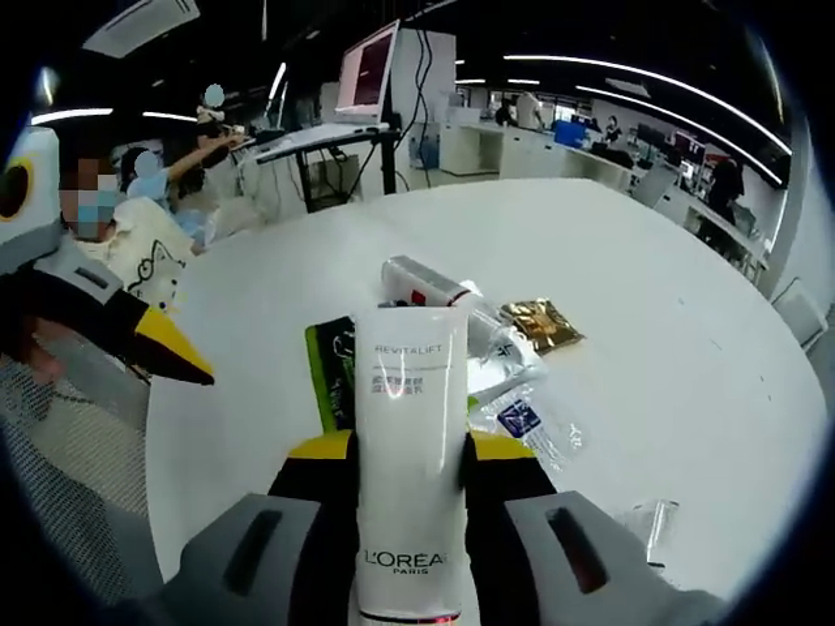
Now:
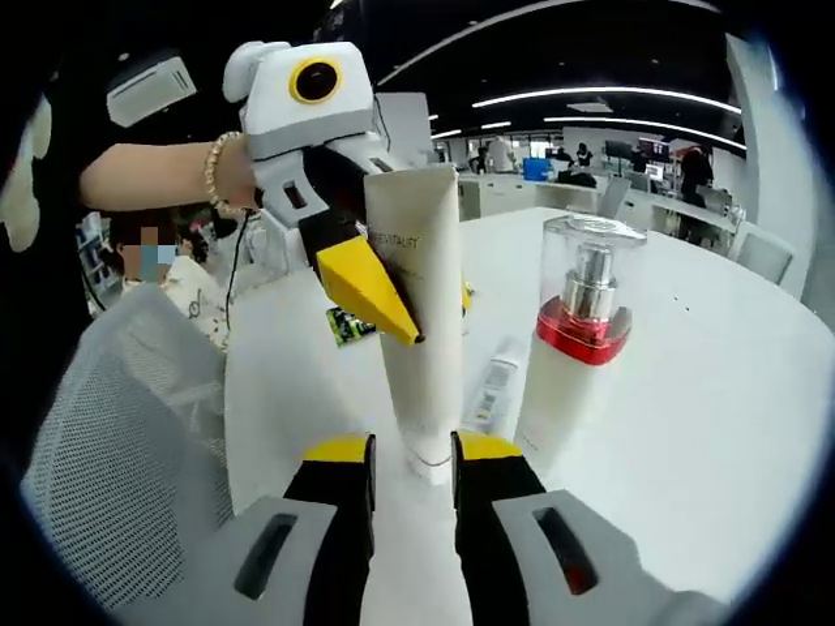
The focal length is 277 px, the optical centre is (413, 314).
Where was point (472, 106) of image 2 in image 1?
[504, 57]
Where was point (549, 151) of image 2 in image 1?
[576, 118]
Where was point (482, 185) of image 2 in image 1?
[506, 138]
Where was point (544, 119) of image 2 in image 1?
[577, 86]
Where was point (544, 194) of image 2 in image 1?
[573, 162]
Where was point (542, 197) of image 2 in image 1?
[570, 164]
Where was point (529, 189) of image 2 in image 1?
[558, 153]
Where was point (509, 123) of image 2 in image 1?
[537, 82]
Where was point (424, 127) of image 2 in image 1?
[450, 69]
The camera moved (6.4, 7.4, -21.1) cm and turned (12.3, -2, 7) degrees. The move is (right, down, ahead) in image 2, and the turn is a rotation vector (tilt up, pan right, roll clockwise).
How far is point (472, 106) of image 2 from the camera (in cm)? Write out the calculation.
Same point in image 1: (504, 57)
Lens distortion: too large to triangulate
Estimated depth ≈ 450.5 cm
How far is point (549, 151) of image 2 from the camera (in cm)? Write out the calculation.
Same point in image 1: (576, 118)
Lens distortion: too large to triangulate
Estimated depth ≈ 452.6 cm
